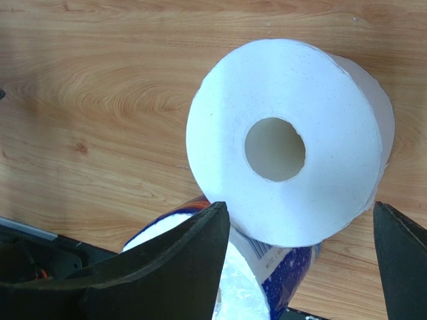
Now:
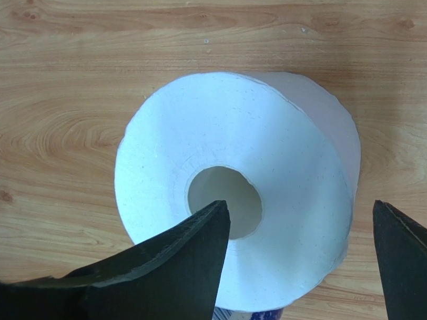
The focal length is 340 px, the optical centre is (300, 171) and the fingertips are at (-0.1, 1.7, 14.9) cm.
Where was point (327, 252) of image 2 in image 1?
[357, 198]
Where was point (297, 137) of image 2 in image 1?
[342, 97]
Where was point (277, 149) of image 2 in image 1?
[324, 106]
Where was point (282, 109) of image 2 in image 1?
[332, 72]
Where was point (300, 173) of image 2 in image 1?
[341, 128]
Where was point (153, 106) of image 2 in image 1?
[226, 64]
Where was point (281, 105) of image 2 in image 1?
[331, 69]
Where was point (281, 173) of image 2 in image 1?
[325, 126]
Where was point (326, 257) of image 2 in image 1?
[355, 202]
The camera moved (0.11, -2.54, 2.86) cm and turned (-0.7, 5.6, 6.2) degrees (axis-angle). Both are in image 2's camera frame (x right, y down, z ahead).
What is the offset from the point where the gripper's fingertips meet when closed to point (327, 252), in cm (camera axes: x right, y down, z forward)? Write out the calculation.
Same point in image 1: (357, 198)
Lens distortion: small
With the camera's turn undone = (357, 198) rotated by (0.7, -5.6, -6.2) degrees = (326, 189)
Parallax in y = 189 - 252 = -63 px
Pixels from centre = 189 - 171 = 18 px
Depth = (focal length · move down - pixels from centre · move ahead) / parallax = (340 · (-2.54) - 18 · 2.86) / (-63) = (-863.6 - 51.48) / (-63) = -915.08 / (-63) = 14.5 cm
Right of the camera = (x - centre x) · depth / focal length = (327 - 300) · 14.5 / 340 = 1.2 cm
Down from the camera = (y - centre y) · depth / focal length = (252 - 171) · 14.5 / 340 = 3.5 cm
From the fingertips = (right, down, depth) - fingertips = (1.2, 3.5, 14.5) - (-0.1, 1.7, 14.9) = (1.3, 1.8, -0.4) cm
Between the fingers? yes
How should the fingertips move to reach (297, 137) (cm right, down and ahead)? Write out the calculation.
Same point in image 1: (342, 97)
Lens distortion: small
With the camera's turn undone = (342, 97) rotated by (0.7, -5.6, -6.2) degrees = (300, 91)
Parallax in y = 91 - 137 = -46 px
Pixels from centre = 91 - 171 = -80 px
Depth = (focal length · move down - pixels from centre · move ahead) / parallax = (340 · (-2.54) - (-80) · 2.86) / (-46) = (-863.6 - (-228.8)) / (-46) = -634.8 / (-46) = 13.8 cm
Right of the camera = (x - centre x) · depth / focal length = (297 - 300) · 13.8 / 340 = -0.1 cm
Down from the camera = (y - centre y) · depth / focal length = (137 - 171) · 13.8 / 340 = -1.4 cm
From the fingertips = (right, down, depth) - fingertips = (-0.1, -1.4, 13.8) - (-0.1, 1.7, 14.9) = (0.0, -3.1, -1.1) cm
Between the fingers? no
